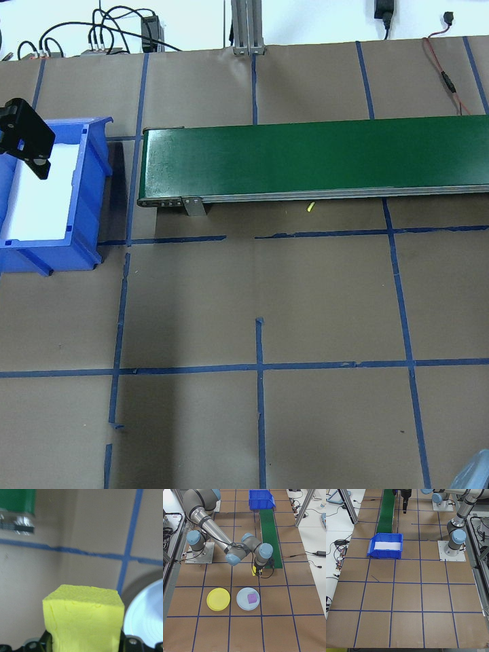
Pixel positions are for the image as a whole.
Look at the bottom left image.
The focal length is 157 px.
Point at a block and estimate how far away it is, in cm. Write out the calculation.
Position in the image: (83, 619)
Endpoints: (44, 618), (123, 618)
Size in pixels = 123 − 44 = 79 px
True size ≈ 5.8 cm
Distance from the camera = focal length × true size / size in pixels = 157 × 5.8 / 79 = 11.5 cm
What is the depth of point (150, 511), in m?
0.25
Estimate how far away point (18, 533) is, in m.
0.29
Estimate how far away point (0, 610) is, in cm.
32.7
